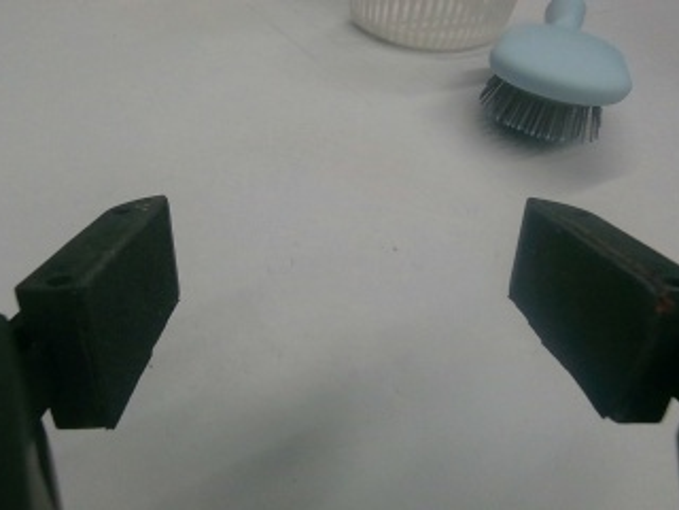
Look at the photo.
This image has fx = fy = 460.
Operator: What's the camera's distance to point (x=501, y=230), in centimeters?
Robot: ~20.4 cm.
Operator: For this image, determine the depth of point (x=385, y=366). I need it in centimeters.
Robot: ~14.9 cm.
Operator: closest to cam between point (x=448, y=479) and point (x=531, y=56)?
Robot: Point (x=448, y=479).
